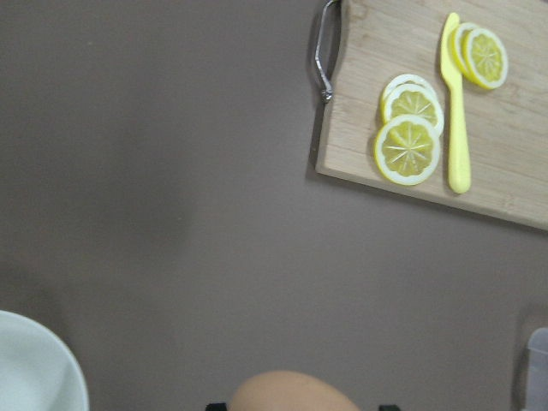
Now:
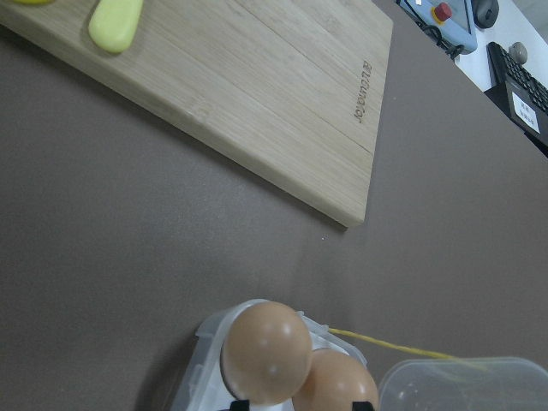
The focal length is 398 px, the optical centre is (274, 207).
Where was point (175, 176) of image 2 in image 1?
[497, 250]
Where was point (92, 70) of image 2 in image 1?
[447, 203]
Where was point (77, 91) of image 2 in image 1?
[438, 216]
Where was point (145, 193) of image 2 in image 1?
[485, 267]
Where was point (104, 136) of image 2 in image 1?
[458, 240]
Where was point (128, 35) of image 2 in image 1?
[468, 178]
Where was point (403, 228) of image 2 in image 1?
out of view
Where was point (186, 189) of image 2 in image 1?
[504, 256]
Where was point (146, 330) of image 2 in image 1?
[507, 347]
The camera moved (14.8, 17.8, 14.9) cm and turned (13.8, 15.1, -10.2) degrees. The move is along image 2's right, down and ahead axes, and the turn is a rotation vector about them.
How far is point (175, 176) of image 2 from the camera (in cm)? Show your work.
In image 1: (497, 250)
Lens distortion: small
Without the rotation = (497, 250) rotated by (-13.8, -15.1, 10.2) degrees = (365, 371)
Shift in y = 371 - 176 = 195 px
Pixels from centre = 371 - 207 = 164 px
Depth = (focal length · move down - pixels from centre · move ahead) / shift = (398 · 17.8 - 164 · 14.9) / 195 = (7084.4 - 2443.6) / 195 = 4640.8 / 195 = 23.8 cm
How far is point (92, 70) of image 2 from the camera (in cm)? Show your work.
In image 1: (447, 203)
Lens distortion: small
Without the rotation = (447, 203) rotated by (-13.8, -15.1, 10.2) degrees = (326, 318)
Shift in y = 318 - 70 = 248 px
Pixels from centre = 318 - 207 = 111 px
Depth = (focal length · move down - pixels from centre · move ahead) / shift = (398 · 17.8 - 111 · 14.9) / 248 = (7084.4 - 1653.9) / 248 = 5430.5 / 248 = 21.9 cm
